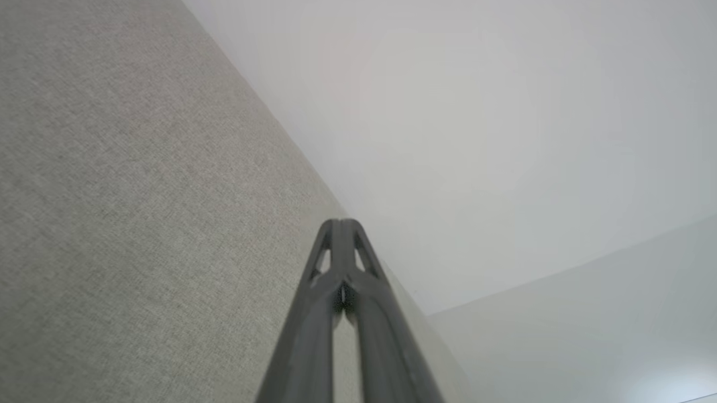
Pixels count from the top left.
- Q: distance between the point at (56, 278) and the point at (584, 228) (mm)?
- approx 852 mm
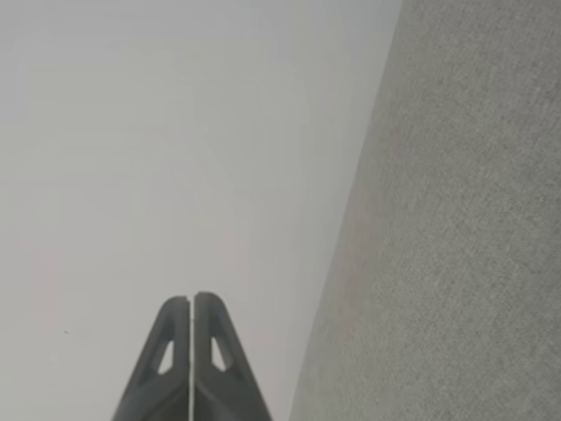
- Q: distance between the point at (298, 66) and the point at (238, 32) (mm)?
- approx 77 mm
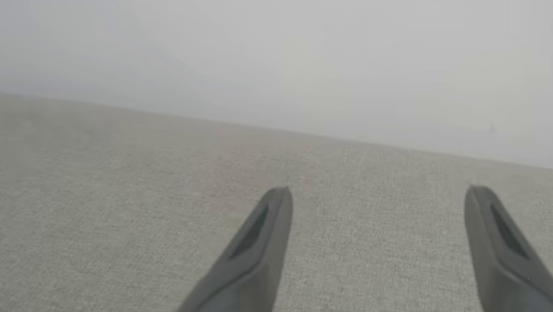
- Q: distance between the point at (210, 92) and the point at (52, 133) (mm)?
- approx 243 mm
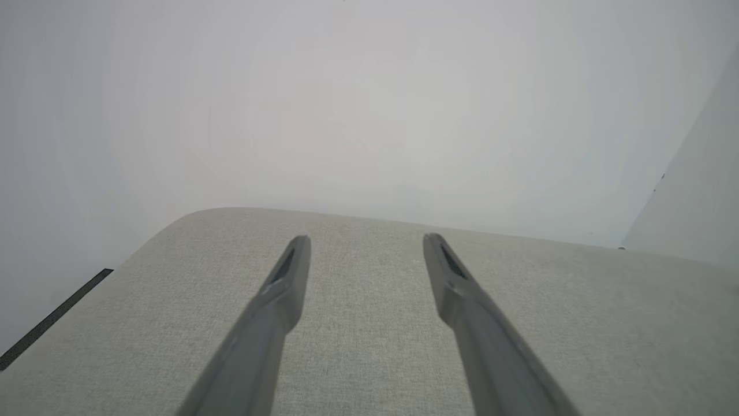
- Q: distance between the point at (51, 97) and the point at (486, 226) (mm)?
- approx 1023 mm
